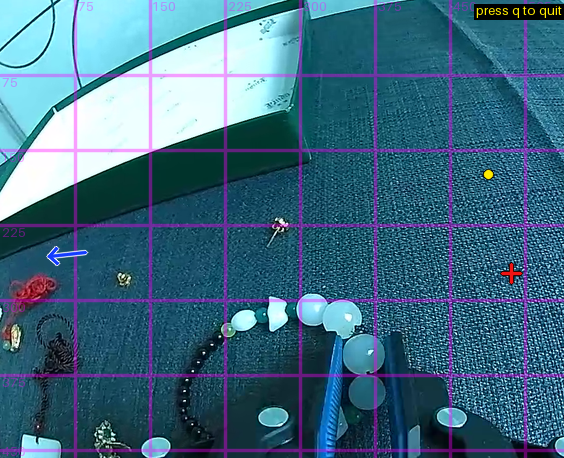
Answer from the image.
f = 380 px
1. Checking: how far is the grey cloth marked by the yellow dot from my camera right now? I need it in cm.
15.5 cm.
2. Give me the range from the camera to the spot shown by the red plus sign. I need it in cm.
12.2 cm.
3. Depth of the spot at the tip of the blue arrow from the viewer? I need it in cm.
24.5 cm.
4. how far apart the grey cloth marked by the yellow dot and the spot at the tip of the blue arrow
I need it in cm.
28.8 cm.
